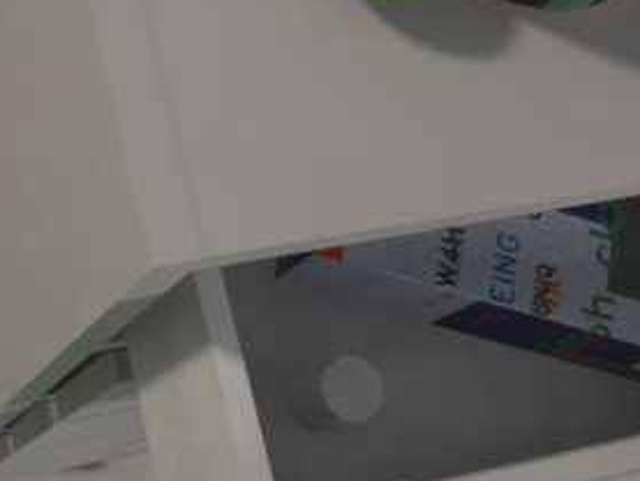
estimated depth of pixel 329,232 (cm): 33.0
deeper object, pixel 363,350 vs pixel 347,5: pixel 363,350
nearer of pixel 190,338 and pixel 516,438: pixel 190,338
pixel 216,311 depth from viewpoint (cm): 34.8
